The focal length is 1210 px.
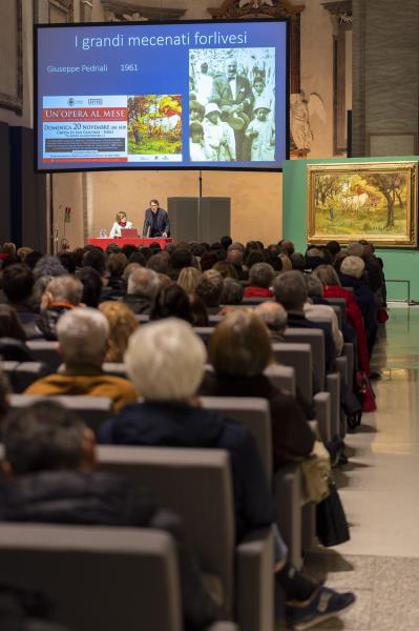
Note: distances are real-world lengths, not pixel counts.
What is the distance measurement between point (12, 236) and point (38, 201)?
1034 millimetres

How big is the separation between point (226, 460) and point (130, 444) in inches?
14.7

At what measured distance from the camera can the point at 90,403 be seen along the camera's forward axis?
3.30 meters

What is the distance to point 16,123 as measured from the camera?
777 inches

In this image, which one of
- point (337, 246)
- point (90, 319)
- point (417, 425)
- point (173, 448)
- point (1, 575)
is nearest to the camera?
point (1, 575)

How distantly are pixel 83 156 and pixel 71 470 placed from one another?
15.7m

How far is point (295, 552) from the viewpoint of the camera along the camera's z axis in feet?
13.2

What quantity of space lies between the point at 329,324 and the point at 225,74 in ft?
36.6

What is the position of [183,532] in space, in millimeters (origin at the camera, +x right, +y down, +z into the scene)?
(-48, 397, 2207)

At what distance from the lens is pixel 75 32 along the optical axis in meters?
17.3

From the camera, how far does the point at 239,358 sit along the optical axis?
3.66 m

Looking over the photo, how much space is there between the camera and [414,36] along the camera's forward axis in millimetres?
19031

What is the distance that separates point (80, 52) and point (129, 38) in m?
0.74

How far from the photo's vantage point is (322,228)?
17734 mm

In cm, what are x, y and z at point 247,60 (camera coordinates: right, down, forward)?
(54, -361, 1708)

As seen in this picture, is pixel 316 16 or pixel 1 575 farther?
pixel 316 16

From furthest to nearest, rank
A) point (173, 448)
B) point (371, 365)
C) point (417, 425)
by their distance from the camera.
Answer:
point (371, 365) > point (417, 425) > point (173, 448)

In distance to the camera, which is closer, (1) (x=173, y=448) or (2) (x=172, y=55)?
(1) (x=173, y=448)

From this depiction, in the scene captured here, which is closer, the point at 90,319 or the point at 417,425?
the point at 90,319

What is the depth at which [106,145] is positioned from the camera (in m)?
17.5

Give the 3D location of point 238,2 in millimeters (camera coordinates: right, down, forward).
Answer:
(643, -6833, 26359)

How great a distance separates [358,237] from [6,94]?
613cm

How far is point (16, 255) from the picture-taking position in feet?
34.4
